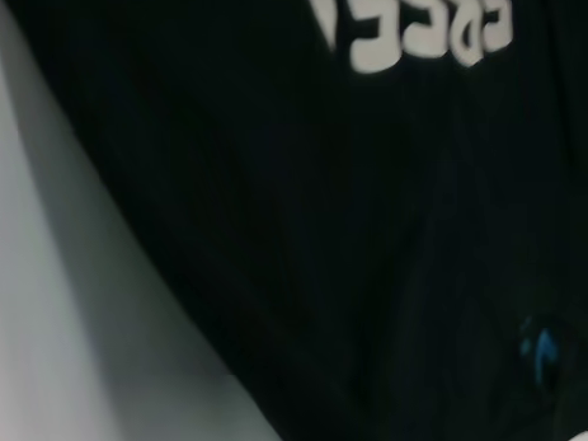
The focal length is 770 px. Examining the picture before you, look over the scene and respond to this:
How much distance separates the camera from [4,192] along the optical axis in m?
0.186

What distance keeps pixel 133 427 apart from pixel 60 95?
0.293 ft

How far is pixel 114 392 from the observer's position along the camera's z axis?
199 mm

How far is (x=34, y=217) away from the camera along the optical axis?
7.51 inches

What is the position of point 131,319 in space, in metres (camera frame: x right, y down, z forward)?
(-0.044, 0.027, 0.207)

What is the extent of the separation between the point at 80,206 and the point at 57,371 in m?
0.043

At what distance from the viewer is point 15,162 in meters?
0.189

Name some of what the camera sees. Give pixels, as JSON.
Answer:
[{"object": "lettering", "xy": [403, 8]}, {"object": "small blue neck label", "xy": [539, 352]}]

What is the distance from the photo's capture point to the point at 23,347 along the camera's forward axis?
0.182m

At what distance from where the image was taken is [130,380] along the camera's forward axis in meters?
0.203

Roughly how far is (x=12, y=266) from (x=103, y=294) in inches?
1.04

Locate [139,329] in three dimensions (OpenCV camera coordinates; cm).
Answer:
(-4.2, 3.0, 20.8)

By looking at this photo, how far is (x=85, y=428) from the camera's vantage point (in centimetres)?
19.1

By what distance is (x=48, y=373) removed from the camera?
186 mm
